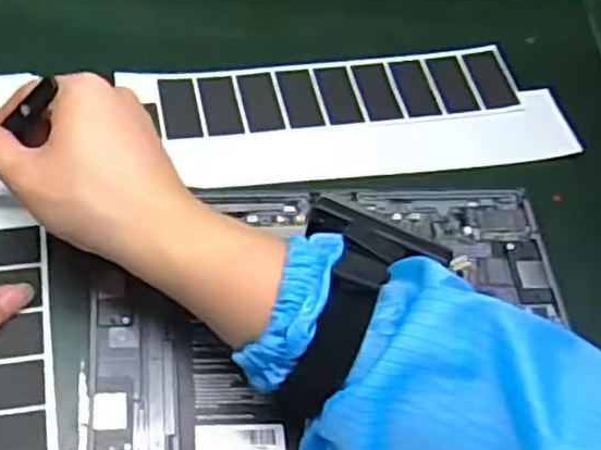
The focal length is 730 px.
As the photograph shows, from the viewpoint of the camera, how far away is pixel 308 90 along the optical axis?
486mm

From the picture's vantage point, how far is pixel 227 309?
31.4 centimetres

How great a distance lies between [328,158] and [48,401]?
0.219 m

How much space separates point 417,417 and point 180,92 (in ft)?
0.880

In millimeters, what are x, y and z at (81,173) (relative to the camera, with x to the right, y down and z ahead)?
(-99, -23, 314)

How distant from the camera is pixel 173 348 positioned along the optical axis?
371 millimetres

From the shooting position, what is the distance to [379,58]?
51.3 centimetres

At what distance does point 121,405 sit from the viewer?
353 mm

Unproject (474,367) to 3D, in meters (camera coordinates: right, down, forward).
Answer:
(0.063, 0.053, 0.288)

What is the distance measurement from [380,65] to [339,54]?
0.098ft

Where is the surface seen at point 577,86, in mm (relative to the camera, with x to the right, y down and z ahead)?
(182, -94, 521)

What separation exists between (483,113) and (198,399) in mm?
272

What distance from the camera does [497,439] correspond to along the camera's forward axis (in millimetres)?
283

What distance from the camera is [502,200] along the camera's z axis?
0.449 metres

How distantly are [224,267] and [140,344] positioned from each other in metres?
0.087

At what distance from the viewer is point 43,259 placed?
0.396 metres

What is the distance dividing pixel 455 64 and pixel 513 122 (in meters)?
0.059

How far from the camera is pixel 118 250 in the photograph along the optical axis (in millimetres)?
311
